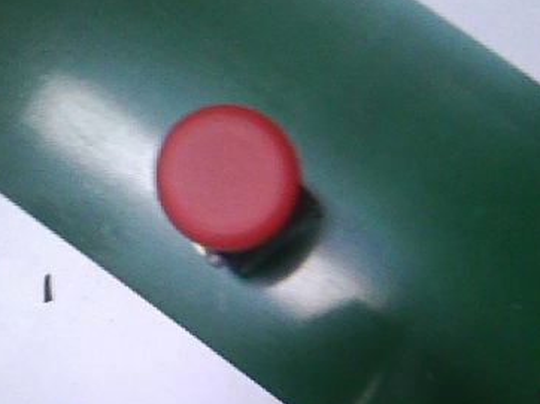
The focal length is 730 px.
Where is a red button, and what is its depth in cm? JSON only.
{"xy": [227, 169], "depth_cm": 18.7}
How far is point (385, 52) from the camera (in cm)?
26.3
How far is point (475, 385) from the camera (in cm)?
25.3
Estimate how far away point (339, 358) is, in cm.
25.5
